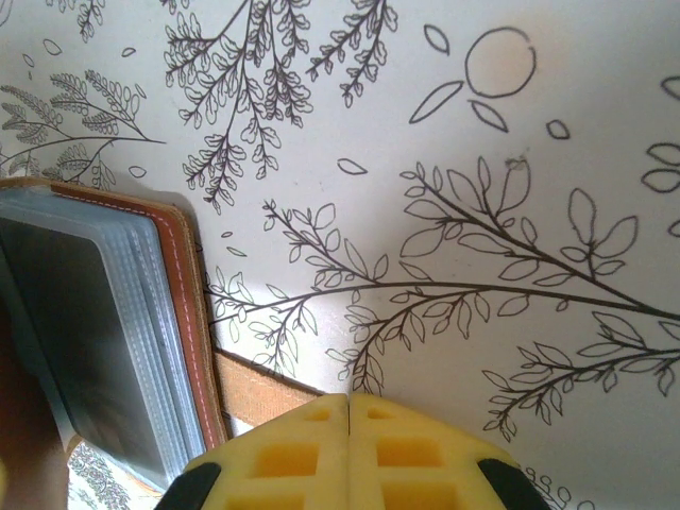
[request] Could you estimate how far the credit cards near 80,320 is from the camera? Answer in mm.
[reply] 106 millimetres
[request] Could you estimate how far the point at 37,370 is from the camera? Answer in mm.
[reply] 131 millimetres
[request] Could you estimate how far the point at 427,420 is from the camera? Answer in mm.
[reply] 76 millimetres
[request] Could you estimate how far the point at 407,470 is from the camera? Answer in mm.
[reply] 60 millimetres
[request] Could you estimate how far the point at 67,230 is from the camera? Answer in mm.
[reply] 92 millimetres
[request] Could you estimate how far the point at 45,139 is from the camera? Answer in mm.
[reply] 120 millimetres
